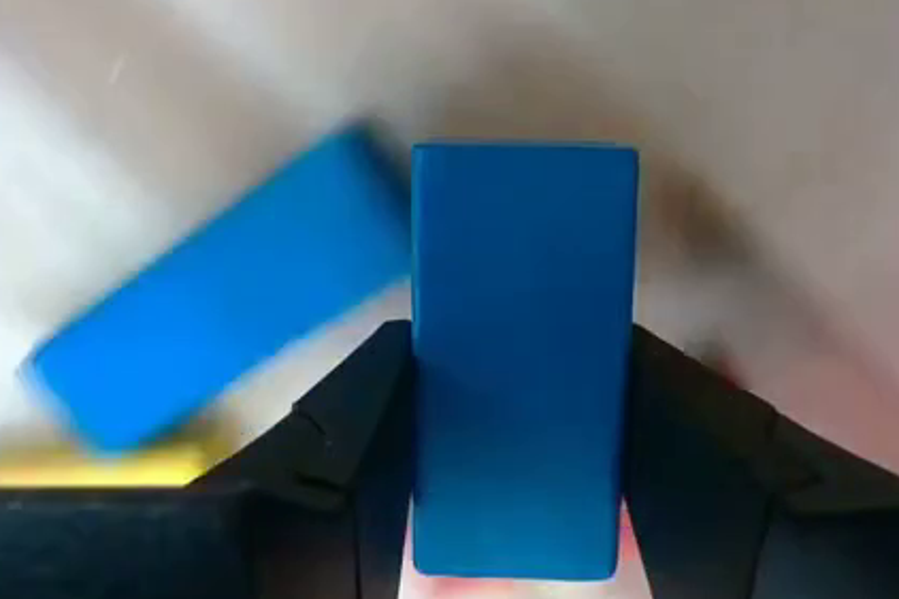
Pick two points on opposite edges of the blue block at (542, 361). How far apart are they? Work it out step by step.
Real size: about 2.7 cm
Edges: (418, 361), (627, 361)
Size in pixels = 627 - 418 = 209 px
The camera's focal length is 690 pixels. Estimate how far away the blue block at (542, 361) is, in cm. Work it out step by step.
Distance from the camera = focal length * real size / size in pixels = 690 * 2.7 / 209 = 8.9 cm
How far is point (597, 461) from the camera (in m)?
0.09
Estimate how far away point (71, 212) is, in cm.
14.6
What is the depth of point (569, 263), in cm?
8.6
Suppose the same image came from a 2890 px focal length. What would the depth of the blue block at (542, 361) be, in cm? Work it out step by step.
Distance from the camera = focal length * real size / size in pixels = 2890 * 2.7 / 209 = 37.3 cm
